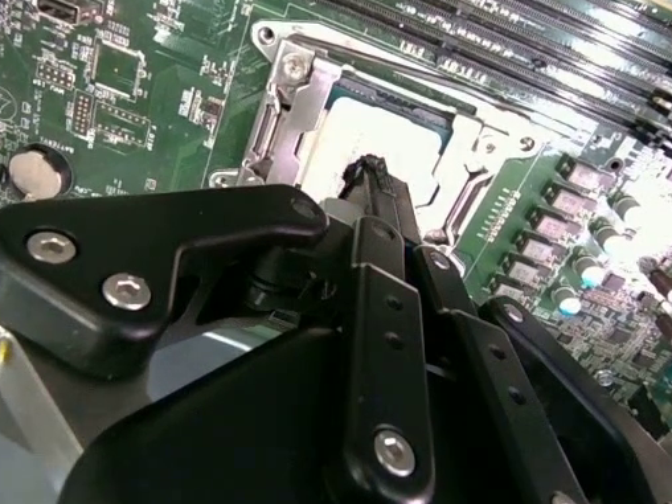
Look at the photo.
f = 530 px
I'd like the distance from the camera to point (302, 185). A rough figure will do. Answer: Approx. 187 millimetres.
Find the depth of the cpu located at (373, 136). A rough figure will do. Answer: Approx. 175 millimetres.
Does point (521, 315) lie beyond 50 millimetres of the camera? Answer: Yes.
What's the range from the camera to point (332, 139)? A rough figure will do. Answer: Approx. 177 millimetres.
